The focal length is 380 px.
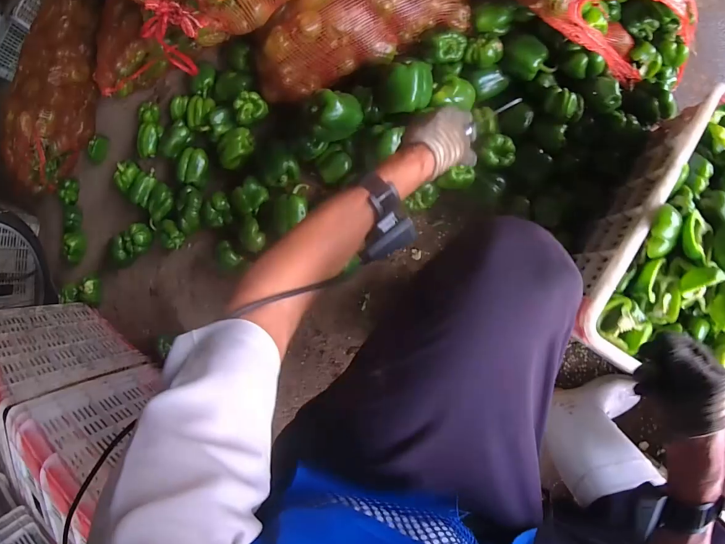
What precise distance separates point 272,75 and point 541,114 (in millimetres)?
517

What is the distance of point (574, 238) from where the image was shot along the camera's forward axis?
62.4 cm

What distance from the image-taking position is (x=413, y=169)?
1.339ft

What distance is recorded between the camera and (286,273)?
0.32m

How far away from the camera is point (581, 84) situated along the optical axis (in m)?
0.54

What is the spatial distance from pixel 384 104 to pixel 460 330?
48.7 centimetres

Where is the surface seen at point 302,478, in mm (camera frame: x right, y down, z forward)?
(-74, 199, 335)

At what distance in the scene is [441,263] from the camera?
10.39 inches

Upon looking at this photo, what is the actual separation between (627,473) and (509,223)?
1.452 ft

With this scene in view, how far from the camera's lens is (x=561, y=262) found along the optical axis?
231mm

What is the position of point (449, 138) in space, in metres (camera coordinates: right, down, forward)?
(0.096, -0.157, 0.419)

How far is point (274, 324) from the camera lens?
0.31 m

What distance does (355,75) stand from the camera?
0.65m

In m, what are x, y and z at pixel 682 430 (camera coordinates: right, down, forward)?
(0.271, 0.153, 0.229)

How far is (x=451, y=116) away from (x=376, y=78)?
0.25m

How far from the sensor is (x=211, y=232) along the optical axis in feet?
2.48
